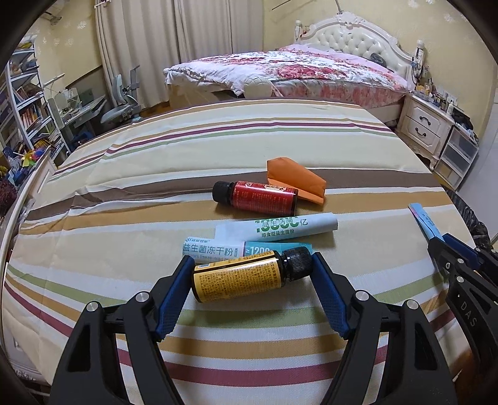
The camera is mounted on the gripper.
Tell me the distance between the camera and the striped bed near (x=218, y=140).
25 cm

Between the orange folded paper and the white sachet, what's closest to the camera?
the white sachet

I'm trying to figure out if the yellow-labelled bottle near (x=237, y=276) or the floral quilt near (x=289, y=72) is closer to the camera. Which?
the yellow-labelled bottle

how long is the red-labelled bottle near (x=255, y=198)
7 cm

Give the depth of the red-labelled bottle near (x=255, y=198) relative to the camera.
15 cm

